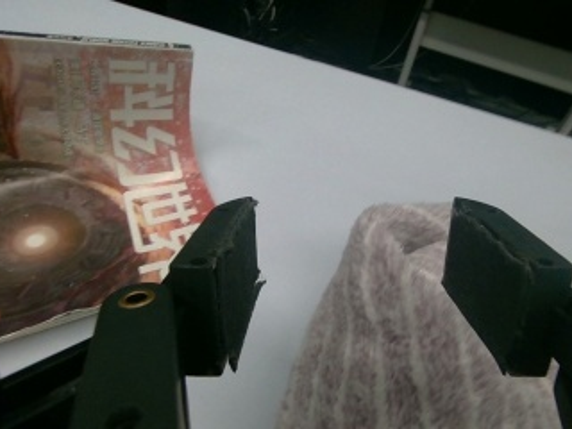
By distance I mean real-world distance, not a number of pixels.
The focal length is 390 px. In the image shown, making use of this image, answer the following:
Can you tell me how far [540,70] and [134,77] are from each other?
71.91 inches

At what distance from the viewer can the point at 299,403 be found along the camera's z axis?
0.442ft

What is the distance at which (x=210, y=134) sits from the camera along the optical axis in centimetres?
32.9

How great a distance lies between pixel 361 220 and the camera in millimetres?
158

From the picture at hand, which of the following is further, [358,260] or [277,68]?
[277,68]

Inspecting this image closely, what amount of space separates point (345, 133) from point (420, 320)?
258mm

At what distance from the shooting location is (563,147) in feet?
1.244

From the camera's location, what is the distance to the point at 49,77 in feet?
0.717

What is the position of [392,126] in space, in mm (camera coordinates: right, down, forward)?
(104, -86, 371)

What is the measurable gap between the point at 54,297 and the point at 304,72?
331 mm

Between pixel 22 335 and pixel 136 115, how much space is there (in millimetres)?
135

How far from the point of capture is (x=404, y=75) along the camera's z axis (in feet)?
5.621

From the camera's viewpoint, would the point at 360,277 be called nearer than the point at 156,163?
Yes

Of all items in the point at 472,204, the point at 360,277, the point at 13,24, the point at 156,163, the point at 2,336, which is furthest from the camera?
the point at 13,24

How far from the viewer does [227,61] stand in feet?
1.401

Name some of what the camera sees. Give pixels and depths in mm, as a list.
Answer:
- cloth (390, 340): 122 mm
- magazine cover (50, 179): 256 mm

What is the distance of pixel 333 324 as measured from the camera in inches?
5.71

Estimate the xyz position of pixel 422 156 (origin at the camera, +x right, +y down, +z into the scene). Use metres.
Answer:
(0.123, -0.052, 0.340)
